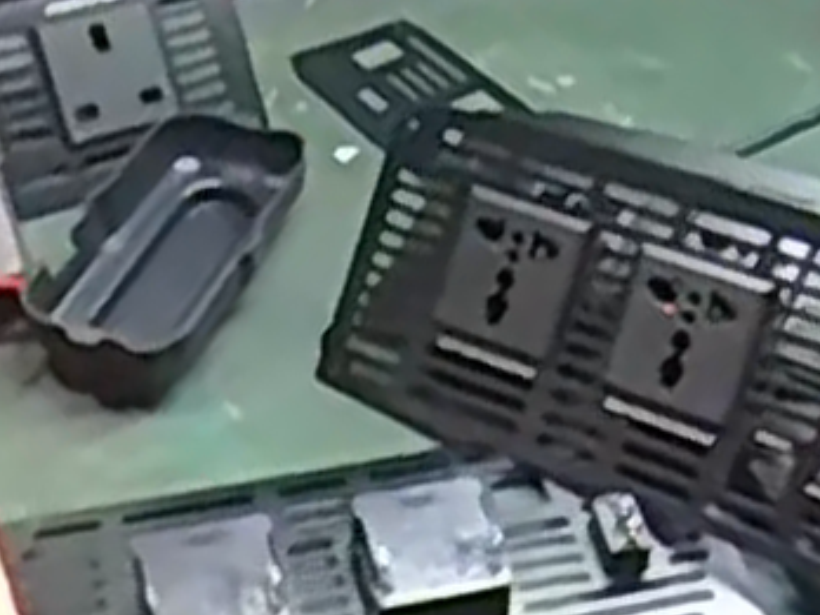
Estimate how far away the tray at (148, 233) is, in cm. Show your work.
Edges: (278, 129), (82, 345)
True size ≈ 9.0 cm
Size in pixels = √((278 − 82)² + (345 − 129)²) = 292 px
Focal length ≈ 1800 px
Distance = focal length × true size / size in pixels = 1800 × 9.0 / 292 = 55.5 cm
